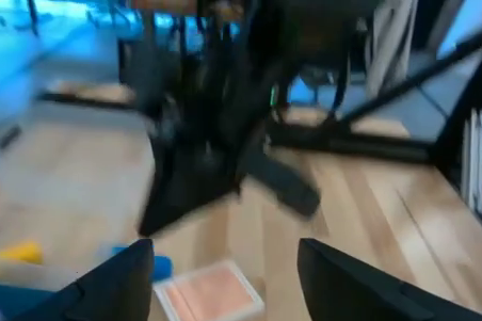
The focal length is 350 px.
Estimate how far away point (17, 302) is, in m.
0.274
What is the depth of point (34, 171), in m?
0.497
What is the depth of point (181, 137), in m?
0.230
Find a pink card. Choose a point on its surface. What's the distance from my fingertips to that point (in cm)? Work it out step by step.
Where the fingertips would meet: pixel (231, 255), depth ≈ 11.0 cm
Pink card: pixel (208, 299), depth ≈ 35.2 cm
Ahead = object depth − fingertip depth = 35.2 − 11.0 = 24.2 cm
Right of the fingertips ≈ -0.1 cm
Down from the fingertips ≈ 8.7 cm
Total distance = √(ahead² + right² + down²) = √(24.2² + (-0.1)² + 8.7²) = 25.7 cm
